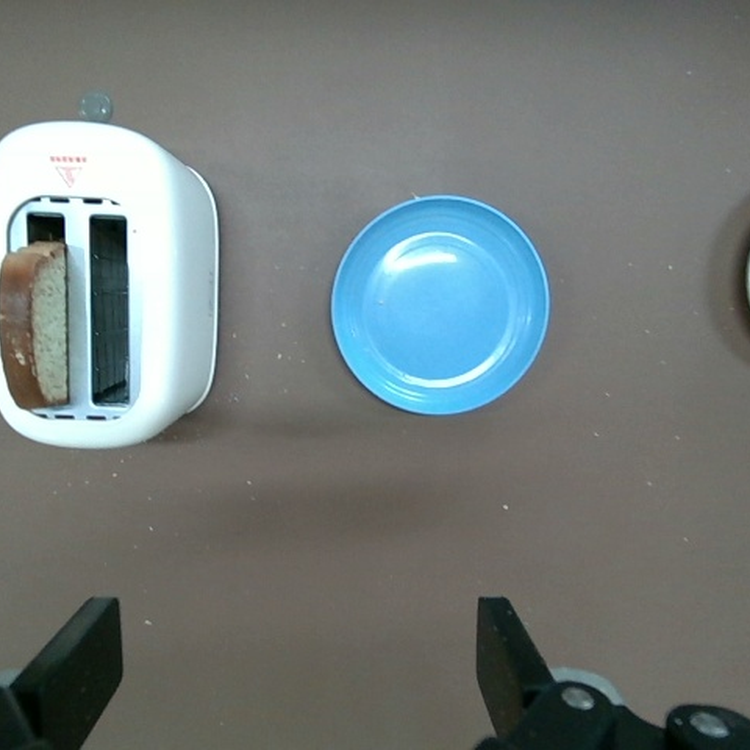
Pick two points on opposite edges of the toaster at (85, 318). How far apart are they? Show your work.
Actual size: about 21.9 cm
Edges: (85, 122), (85, 447)
Size in the image = 447 - 122 = 325 px
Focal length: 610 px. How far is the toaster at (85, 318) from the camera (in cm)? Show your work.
Distance from the camera = focal length * actual size / size in the image = 610 * 21.9 / 325 = 41.1 cm
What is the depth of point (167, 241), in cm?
41.0
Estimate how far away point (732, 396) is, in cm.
59.6
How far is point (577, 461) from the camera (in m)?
0.602
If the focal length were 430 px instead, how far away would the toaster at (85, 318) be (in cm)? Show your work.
Distance from the camera = focal length * actual size / size in the image = 430 * 21.9 / 325 = 29.0 cm
